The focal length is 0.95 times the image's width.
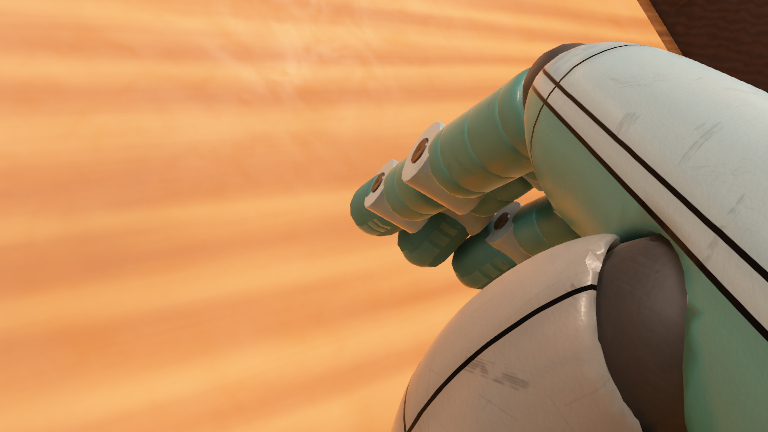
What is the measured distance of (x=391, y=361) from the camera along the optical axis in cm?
46.1

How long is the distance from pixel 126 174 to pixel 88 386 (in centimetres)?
12.5

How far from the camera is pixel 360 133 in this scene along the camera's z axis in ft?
1.783

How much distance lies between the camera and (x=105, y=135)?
16.66 inches

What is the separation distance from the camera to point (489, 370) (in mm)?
92

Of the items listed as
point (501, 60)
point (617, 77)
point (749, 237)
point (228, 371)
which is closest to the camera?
point (749, 237)

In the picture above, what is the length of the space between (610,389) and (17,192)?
14.45 inches

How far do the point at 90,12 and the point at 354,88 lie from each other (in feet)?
0.639

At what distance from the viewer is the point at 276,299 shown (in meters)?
0.435

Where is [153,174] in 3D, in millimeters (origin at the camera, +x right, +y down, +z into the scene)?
(-135, -24, 429)

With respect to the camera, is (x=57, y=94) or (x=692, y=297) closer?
(x=692, y=297)

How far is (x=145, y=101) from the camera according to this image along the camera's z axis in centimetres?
45.0

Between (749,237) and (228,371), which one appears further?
(228,371)

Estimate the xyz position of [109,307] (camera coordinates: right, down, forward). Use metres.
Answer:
(-0.142, 0.047, 0.377)

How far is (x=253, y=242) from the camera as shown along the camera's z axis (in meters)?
0.445

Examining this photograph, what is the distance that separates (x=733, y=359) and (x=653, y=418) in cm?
1.6

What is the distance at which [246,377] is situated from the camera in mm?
401

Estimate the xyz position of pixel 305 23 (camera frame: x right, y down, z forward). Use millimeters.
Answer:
(-61, -149, 567)

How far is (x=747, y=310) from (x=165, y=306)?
0.360 m

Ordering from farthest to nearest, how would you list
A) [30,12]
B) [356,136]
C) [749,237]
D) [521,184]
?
[356,136]
[30,12]
[521,184]
[749,237]

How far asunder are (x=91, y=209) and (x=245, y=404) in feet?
0.442

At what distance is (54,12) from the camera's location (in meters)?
0.443
